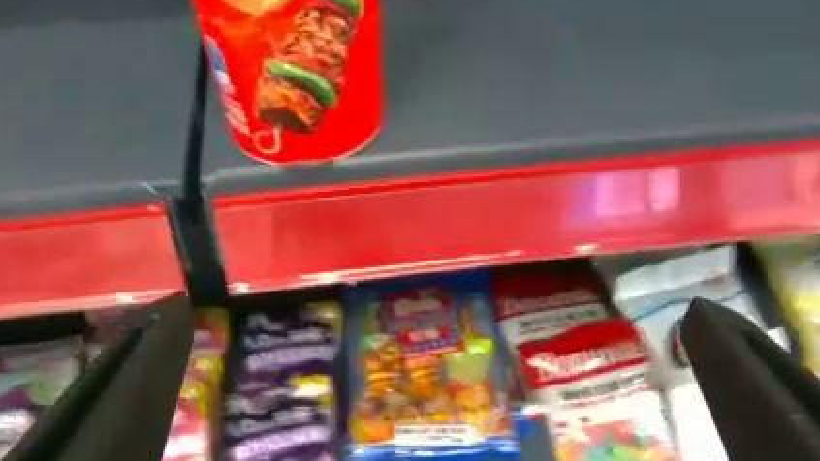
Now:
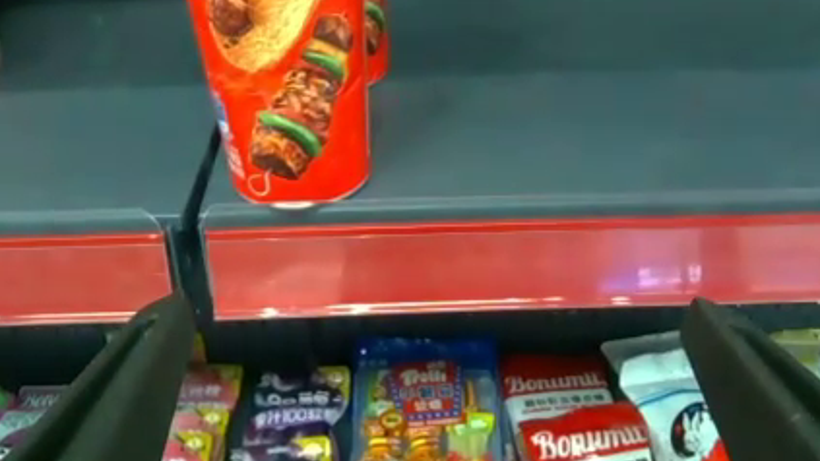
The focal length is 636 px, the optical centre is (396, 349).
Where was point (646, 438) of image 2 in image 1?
[642, 353]
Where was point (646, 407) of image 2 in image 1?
[641, 321]
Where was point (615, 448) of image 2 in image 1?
[613, 365]
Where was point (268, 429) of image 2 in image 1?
[262, 371]
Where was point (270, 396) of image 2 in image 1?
[259, 336]
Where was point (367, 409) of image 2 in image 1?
[362, 344]
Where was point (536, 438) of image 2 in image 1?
[533, 360]
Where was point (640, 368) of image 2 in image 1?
[634, 282]
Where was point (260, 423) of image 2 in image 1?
[254, 366]
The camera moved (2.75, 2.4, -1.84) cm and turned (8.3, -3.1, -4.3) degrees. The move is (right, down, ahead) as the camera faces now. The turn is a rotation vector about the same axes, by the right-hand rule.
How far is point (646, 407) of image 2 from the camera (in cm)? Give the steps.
Match in image 1: (641, 321)
Lens distortion: small
Corrected for the turn = (641, 321) rotated by (-8.3, 3.1, 4.3) degrees = (681, 434)
Disparity in x = 681 - 646 = 35 px
Pixels from centre = 681 - 396 = 285 px
Depth = (focal length × move right - pixels from centre × move ahead) / disparity = (636 × 2.75 - 285 × (-1.84)) / 35 = (1749 - (-524.4)) / 35 = 2273.4 / 35 = 65.0 cm
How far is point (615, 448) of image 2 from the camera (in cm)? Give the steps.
Match in image 1: (613, 365)
Lens distortion: small
Corrected for the turn = (613, 365) rotated by (-8.3, 3.1, 4.3) degrees = (651, 478)
Disparity in x = 651 - 615 = 36 px
Pixels from centre = 651 - 396 = 255 px
Depth = (focal length × move right - pixels from centre × move ahead) / disparity = (636 × 2.75 - 255 × (-1.84)) / 36 = (1749 - (-469.2)) / 36 = 2218.2 / 36 = 61.6 cm
